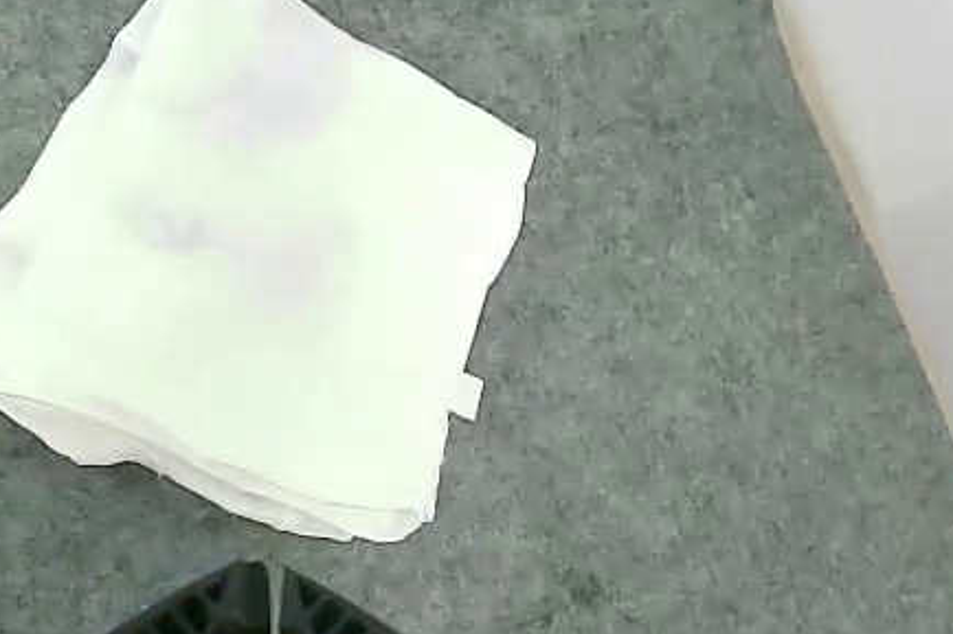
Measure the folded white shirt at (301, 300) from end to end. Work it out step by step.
Physical size ≈ 15.9 cm
Endpoints: (52, 134), (474, 415)
Size in the image = √((474 − 52)² + (415 − 134)²) = 507 px
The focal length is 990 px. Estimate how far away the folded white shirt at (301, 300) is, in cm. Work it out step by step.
Depth = focal length × physical size / size in the image = 990 × 15.9 / 507 = 31.0 cm
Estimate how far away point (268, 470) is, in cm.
29.1
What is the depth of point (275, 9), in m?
0.321
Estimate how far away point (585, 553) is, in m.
0.352
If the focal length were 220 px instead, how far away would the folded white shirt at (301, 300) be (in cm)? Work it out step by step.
Depth = focal length × physical size / size in the image = 220 × 15.9 / 507 = 6.9 cm
